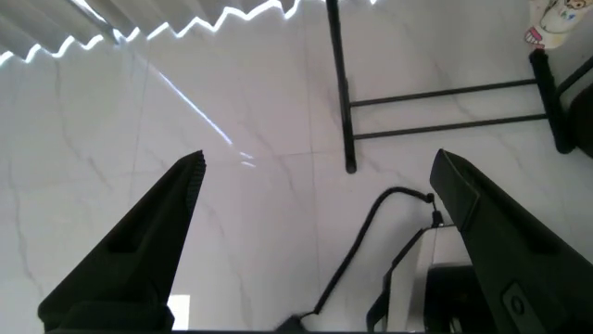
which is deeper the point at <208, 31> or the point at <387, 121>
point at <208, 31>
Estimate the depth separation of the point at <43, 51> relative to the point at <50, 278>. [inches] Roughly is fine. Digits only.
14
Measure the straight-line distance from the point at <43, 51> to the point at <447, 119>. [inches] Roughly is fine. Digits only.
78
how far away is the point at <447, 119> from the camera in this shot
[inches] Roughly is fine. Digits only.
43
